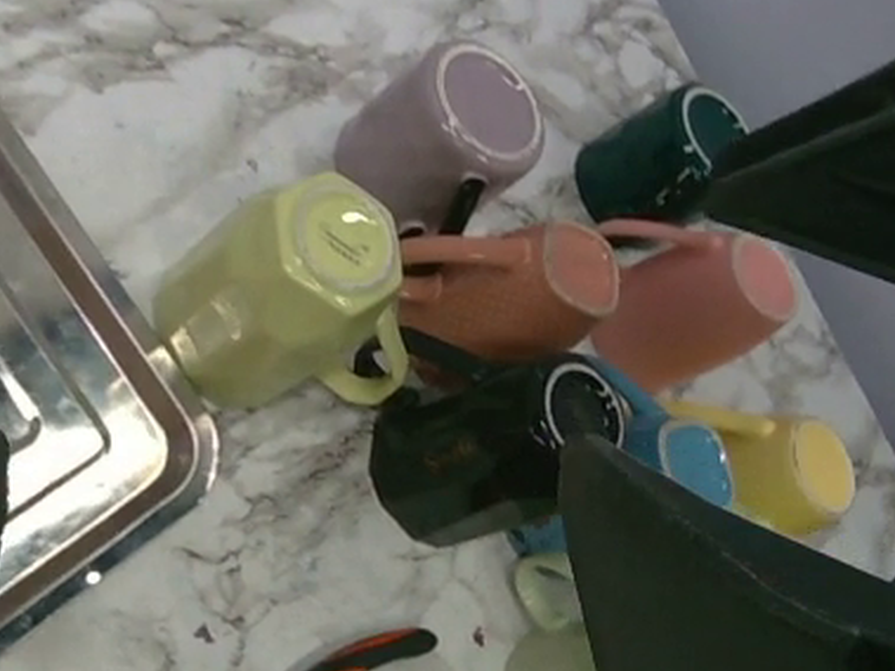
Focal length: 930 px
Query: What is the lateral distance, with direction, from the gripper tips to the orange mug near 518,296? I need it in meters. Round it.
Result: Roughly 0.10 m right.
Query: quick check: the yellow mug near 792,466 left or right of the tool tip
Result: Right, judging by the image.
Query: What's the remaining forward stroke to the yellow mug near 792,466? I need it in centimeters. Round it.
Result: About 18 cm, forward only.
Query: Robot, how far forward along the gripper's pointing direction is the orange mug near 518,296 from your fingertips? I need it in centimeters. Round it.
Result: About 23 cm, forward only.
